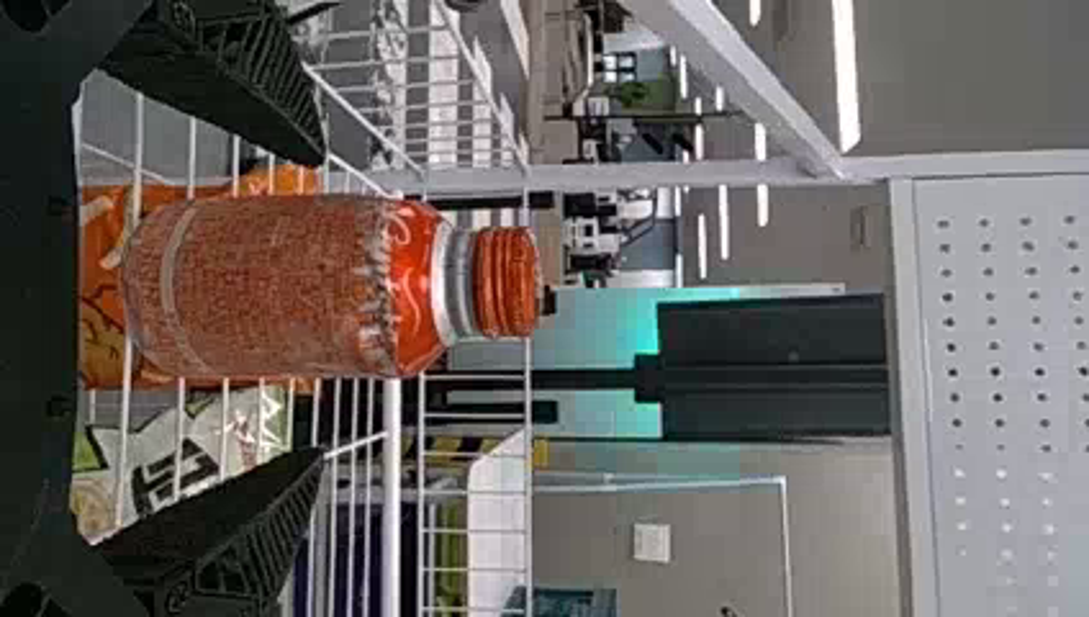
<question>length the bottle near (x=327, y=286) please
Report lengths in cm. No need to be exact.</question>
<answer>About 13 centimetres, I think.</answer>
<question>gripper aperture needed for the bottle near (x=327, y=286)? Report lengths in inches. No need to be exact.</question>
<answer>Maybe 2 inches.</answer>
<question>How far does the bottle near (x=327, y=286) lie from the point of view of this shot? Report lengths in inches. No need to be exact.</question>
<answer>That's 6 inches.</answer>
